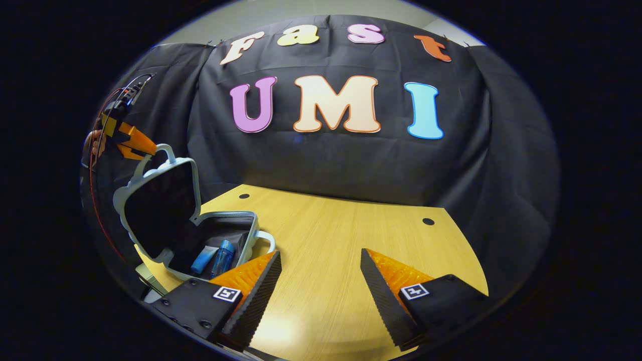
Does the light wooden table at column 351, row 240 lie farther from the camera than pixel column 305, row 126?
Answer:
no
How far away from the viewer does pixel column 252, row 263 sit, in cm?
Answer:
around 11 centimeters
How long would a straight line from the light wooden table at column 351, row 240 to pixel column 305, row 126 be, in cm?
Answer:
around 55 centimeters
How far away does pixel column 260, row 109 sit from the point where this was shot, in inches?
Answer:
around 26 inches
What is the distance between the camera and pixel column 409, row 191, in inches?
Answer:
around 26 inches
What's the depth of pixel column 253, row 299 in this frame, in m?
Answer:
around 0.07 meters
